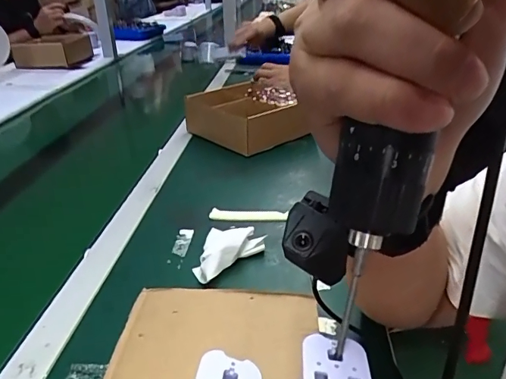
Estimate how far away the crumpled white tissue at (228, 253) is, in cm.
50.5
